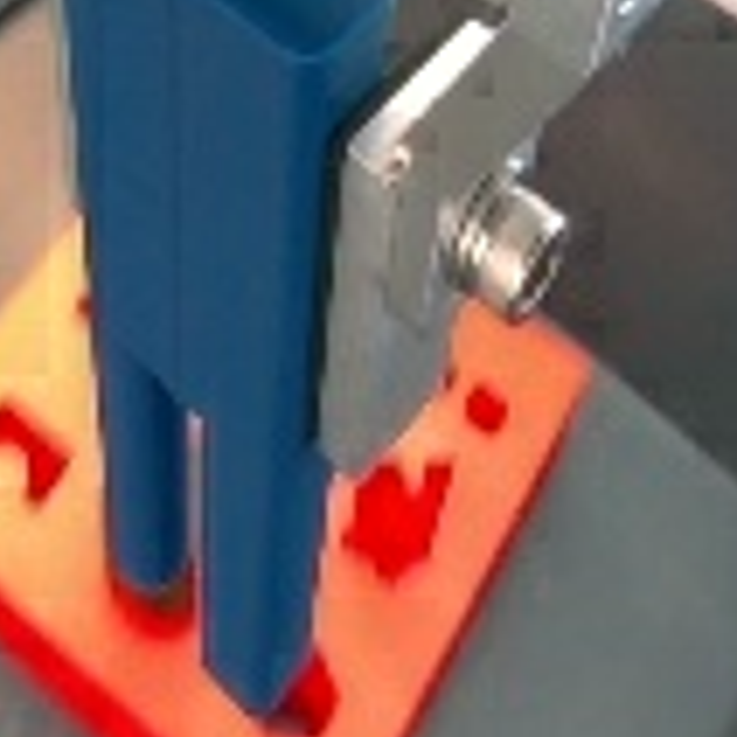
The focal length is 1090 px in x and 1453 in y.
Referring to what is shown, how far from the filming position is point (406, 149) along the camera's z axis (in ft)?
0.347

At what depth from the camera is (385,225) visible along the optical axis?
107mm

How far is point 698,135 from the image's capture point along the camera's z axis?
52.9 cm

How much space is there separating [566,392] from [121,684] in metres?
0.226

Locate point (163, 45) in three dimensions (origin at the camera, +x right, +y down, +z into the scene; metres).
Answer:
(-0.021, -0.025, 0.113)

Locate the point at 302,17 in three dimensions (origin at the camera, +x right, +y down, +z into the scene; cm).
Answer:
(-0.7, -2.5, 10.6)

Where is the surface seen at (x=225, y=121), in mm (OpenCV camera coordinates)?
(-15, -19, 112)

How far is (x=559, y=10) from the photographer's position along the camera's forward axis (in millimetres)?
102

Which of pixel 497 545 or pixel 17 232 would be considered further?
pixel 17 232

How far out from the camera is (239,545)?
0.150 m

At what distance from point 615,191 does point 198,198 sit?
1.516 ft

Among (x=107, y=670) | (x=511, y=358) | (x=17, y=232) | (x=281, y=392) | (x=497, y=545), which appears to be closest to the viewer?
(x=281, y=392)

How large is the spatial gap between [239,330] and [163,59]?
0.025 meters

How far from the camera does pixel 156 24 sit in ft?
0.368

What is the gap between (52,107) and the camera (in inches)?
24.29

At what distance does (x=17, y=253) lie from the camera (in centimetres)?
56.3

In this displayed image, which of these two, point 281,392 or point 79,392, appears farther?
point 79,392

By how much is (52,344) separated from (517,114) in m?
0.403

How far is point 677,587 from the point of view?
0.532 m

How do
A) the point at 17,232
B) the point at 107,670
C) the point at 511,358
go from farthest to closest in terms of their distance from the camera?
the point at 17,232 > the point at 511,358 > the point at 107,670

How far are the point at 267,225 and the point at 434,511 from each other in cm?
34.1

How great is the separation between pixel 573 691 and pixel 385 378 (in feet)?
1.318
